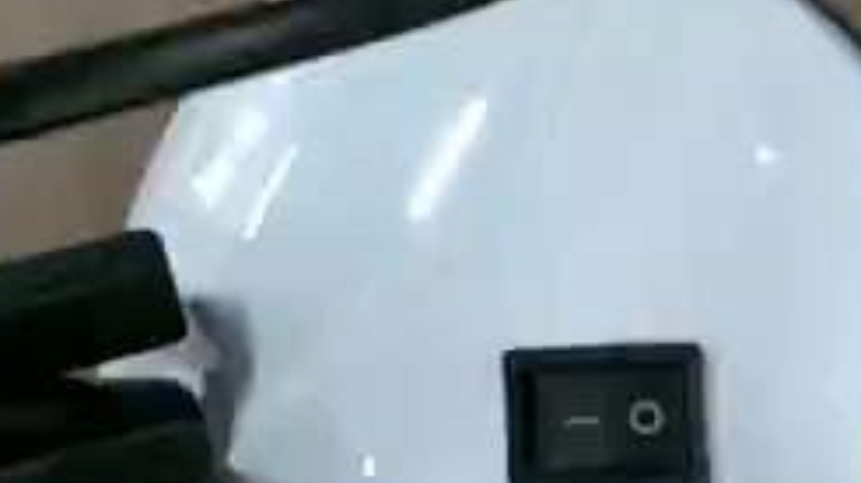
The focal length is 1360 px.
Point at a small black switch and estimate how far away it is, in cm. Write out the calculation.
Position in the image: (607, 421)
Endpoints: (510, 424), (702, 415)
Size in pixels = √((702 − 510)² + (424 − 415)²) = 192 px
True size ≈ 2.4 cm
Depth = focal length × true size ÷ size in pixels = 1360 × 2.4 ÷ 192 = 17.0 cm
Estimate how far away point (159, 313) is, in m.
0.160
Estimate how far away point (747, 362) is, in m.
0.152
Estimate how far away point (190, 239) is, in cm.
20.1
